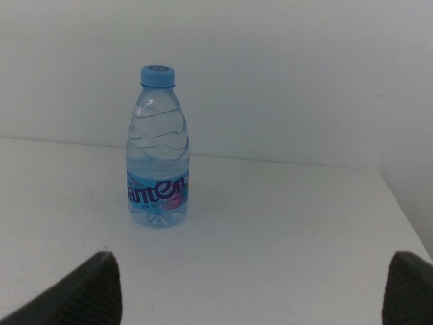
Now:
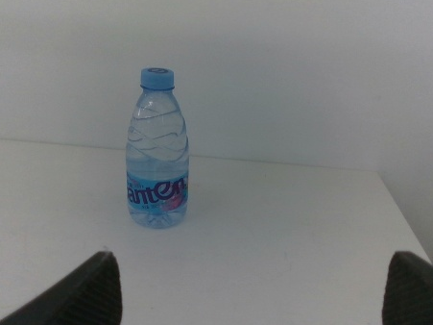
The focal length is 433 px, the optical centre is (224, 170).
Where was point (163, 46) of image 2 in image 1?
[163, 44]
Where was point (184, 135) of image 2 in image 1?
[185, 133]
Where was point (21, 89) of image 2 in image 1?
[20, 87]
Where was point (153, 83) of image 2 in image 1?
[153, 81]
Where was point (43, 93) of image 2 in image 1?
[43, 91]
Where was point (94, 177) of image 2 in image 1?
[94, 176]
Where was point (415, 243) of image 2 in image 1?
[416, 243]
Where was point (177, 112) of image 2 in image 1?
[177, 110]
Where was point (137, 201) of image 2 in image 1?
[137, 200]
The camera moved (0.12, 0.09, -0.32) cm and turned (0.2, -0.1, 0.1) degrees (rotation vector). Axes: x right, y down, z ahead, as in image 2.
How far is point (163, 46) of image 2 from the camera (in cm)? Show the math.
Same point in image 1: (163, 44)
Lens distortion: small
Corrected for the turn = (163, 44) rotated by (-0.2, 0.1, -0.1) degrees = (164, 46)
Disparity in x = 164 - 163 = 1 px, too small to triangulate
Depth: about 58.4 cm
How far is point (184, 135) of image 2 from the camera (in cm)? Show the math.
Same point in image 1: (185, 133)
Lens distortion: small
Corrected for the turn = (185, 133) rotated by (-0.2, 0.1, -0.1) degrees = (186, 135)
Disparity in x = 186 - 184 = 2 px, too small to triangulate
Depth: about 45.2 cm
